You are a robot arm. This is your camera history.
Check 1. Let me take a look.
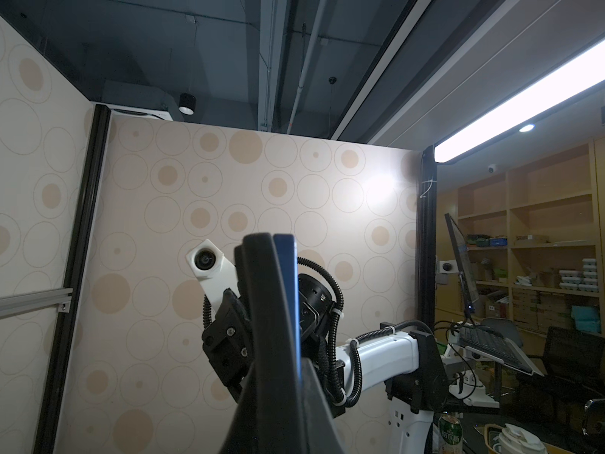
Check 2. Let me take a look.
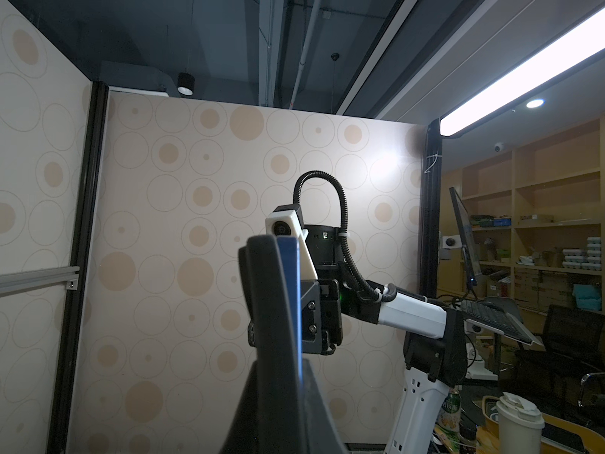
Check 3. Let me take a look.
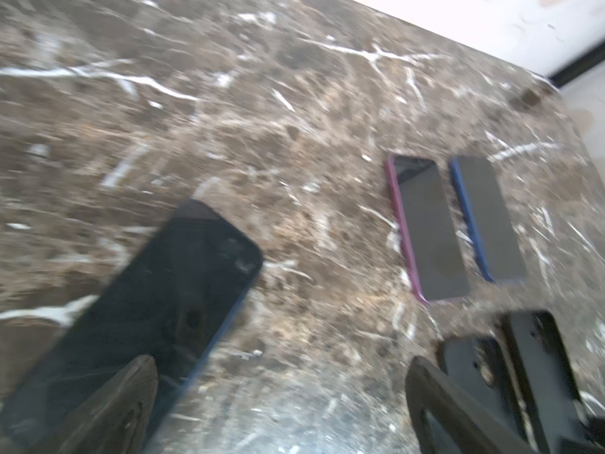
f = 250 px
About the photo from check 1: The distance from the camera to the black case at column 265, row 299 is 6.3 cm.
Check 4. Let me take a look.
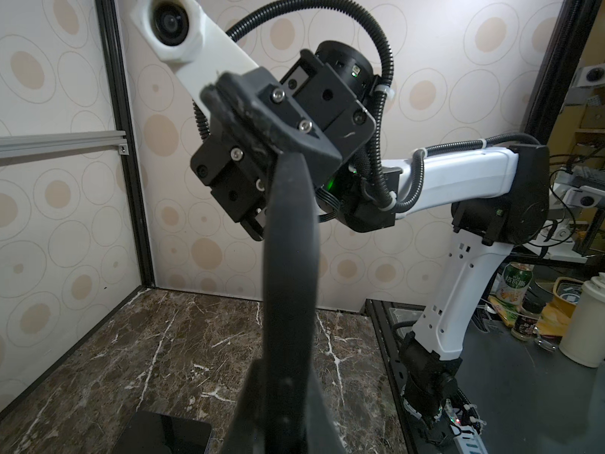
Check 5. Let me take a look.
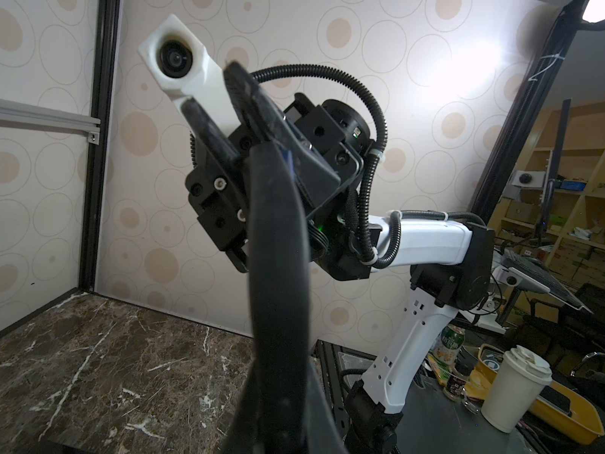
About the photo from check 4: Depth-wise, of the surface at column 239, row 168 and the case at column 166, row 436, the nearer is the surface at column 239, row 168.
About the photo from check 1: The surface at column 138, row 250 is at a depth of 69.7 cm.
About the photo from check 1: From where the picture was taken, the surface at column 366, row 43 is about 283.8 cm away.
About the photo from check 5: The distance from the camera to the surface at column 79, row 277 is 69.0 cm.
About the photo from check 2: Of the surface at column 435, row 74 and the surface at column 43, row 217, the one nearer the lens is the surface at column 43, row 217.
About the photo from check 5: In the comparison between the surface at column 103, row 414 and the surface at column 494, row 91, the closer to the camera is the surface at column 103, row 414.
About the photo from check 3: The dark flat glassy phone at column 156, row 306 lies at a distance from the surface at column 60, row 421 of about 6.5 cm.
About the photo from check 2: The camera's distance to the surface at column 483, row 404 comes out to 116.1 cm.
